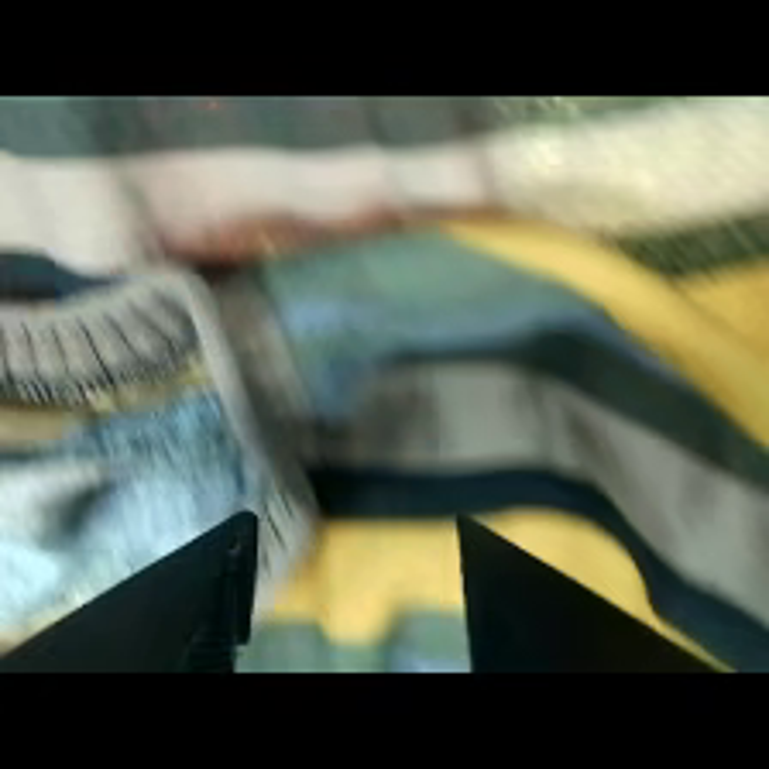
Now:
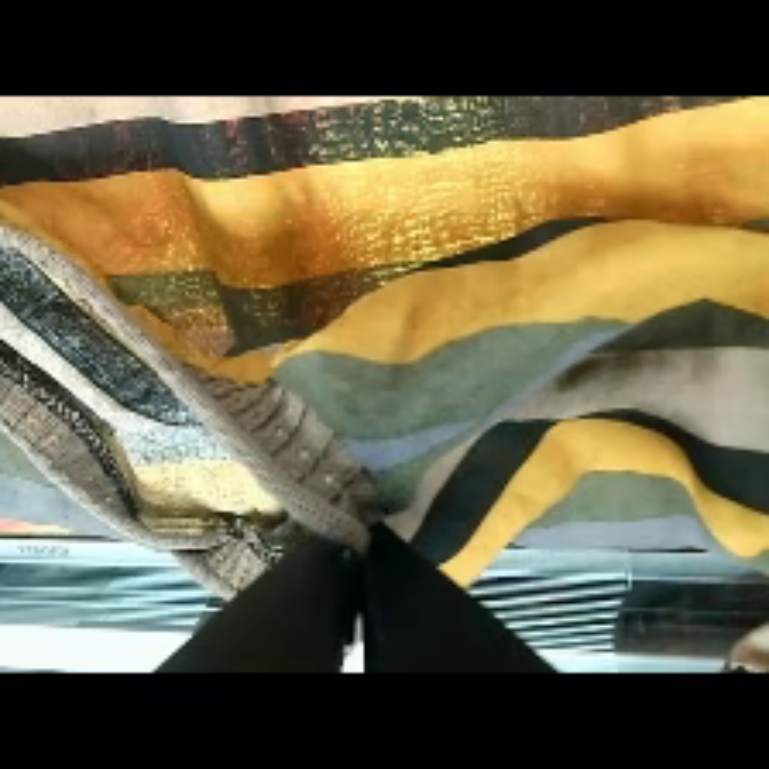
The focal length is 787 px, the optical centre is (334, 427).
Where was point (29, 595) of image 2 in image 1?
out of view
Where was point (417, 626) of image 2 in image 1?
on the gripper
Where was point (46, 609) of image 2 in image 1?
out of view
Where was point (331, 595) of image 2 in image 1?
on the gripper
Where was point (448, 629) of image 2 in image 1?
on the gripper
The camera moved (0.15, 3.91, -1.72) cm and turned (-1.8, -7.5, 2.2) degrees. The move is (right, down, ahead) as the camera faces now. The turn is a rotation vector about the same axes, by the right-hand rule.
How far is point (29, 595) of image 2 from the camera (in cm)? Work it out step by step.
Same point in image 1: out of view, so can't triangulate
Estimated depth ≈ 33.8 cm
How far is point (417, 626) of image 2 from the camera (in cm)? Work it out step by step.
Same point in image 1: it moves with the camera, so can't triangulate
Estimated depth ≈ 13.8 cm
